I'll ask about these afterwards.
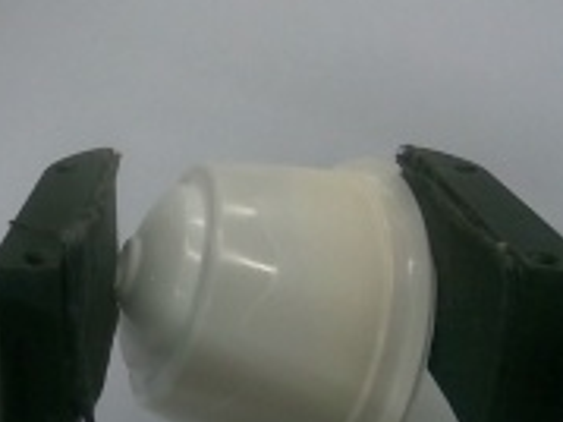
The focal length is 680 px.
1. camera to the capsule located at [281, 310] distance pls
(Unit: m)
0.084
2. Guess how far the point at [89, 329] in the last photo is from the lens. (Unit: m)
0.079
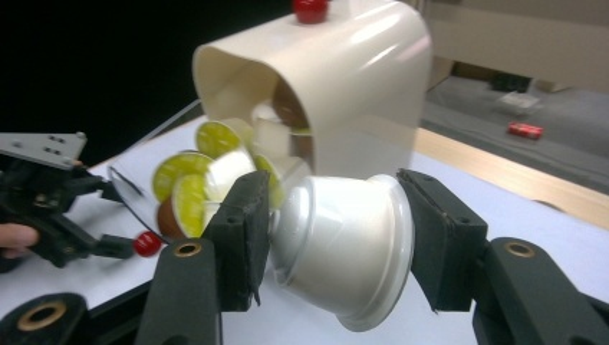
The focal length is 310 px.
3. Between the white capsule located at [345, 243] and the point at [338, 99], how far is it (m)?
0.126
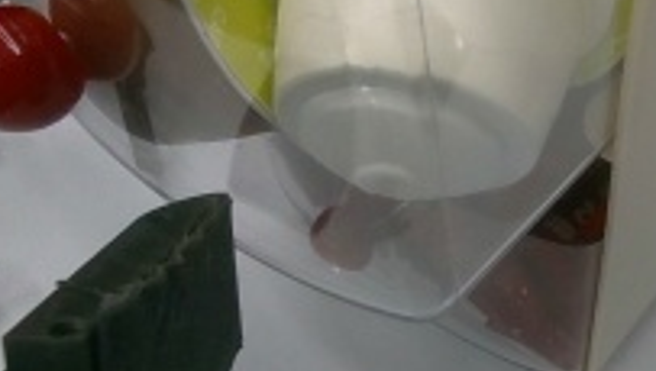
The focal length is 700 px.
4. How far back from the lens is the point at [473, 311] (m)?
0.182
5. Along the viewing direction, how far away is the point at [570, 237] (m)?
0.133
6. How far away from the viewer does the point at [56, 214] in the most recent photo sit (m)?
0.288
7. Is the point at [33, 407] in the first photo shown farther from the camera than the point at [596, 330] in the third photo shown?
nope
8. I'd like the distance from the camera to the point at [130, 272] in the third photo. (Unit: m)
0.078
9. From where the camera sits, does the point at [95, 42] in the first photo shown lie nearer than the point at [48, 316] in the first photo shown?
nope
